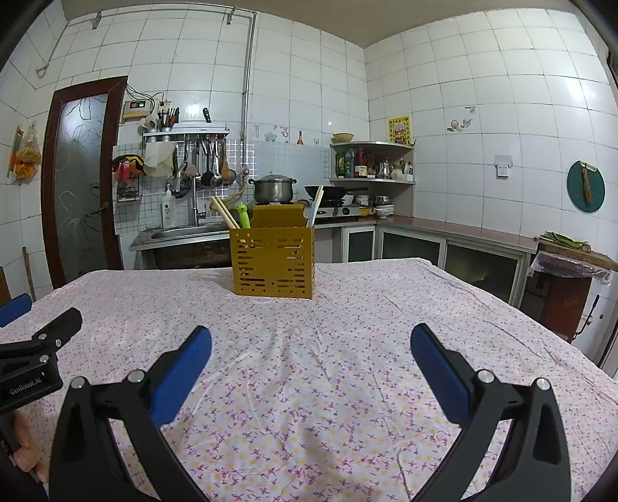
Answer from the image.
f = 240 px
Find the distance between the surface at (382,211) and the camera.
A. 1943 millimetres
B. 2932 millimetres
A
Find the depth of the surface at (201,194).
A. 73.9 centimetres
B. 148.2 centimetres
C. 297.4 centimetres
B
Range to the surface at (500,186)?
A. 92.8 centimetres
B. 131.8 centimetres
B
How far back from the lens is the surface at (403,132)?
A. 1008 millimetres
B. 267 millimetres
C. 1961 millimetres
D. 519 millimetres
C
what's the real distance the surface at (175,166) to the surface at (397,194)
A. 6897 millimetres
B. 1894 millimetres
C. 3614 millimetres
B
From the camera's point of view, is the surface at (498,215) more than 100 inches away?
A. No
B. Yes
A
